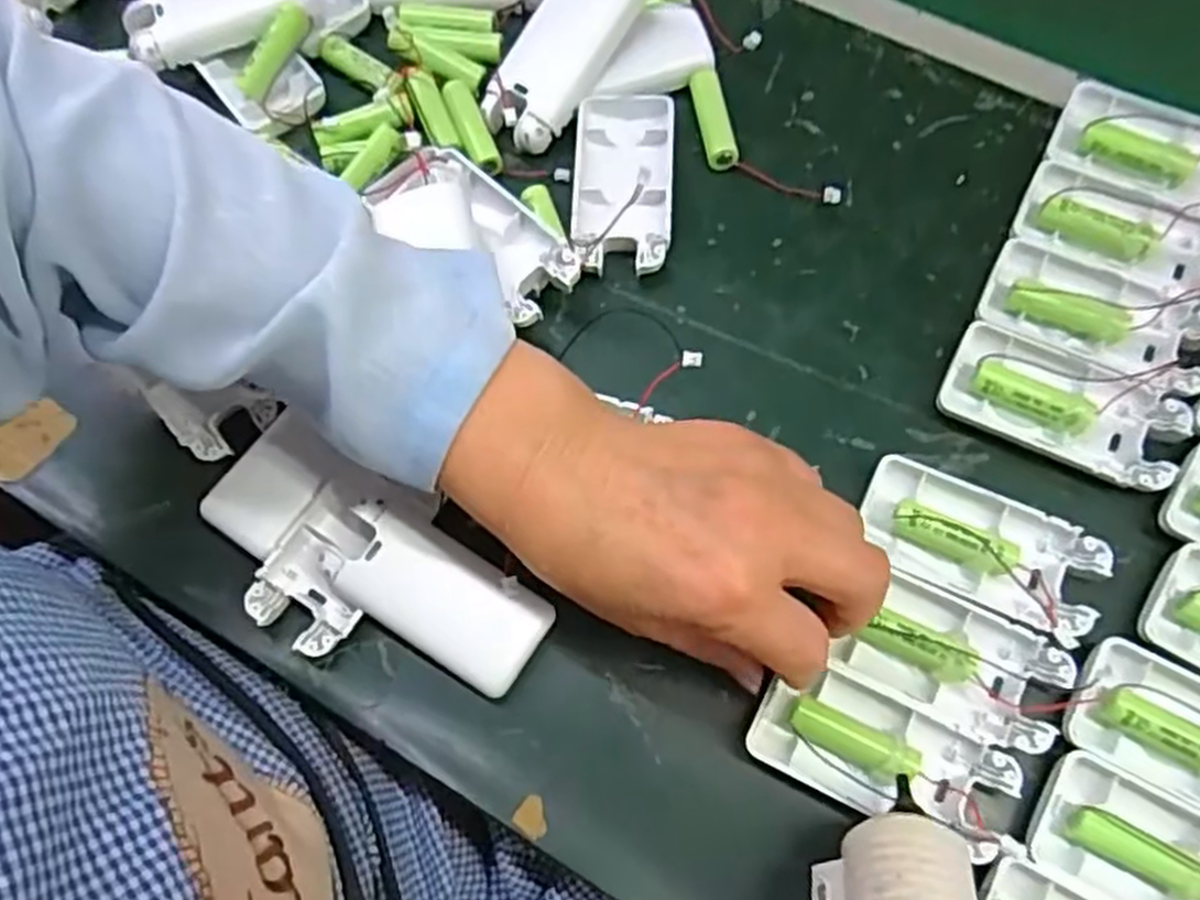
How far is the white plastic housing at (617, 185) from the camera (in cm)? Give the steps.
Edges: (648, 96), (641, 278)
Physical size ≈ 8.6 cm
Size in pixels = √((648 - 641)² + (278 - 96)²) = 182 px
Focal length ≈ 860 px
Distance = focal length · physical size / size in pixels = 860 · 8.6 / 182 = 40.6 cm
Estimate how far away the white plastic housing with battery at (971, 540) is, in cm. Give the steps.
Edges: (860, 504), (1097, 614)
Physical size ≈ 10.5 cm
Size in pixels = √((1097 - 860)² + (614 - 504)²) = 261 px
Distance = focal length · physical size / size in pixels = 860 · 10.5 / 261 = 34.6 cm
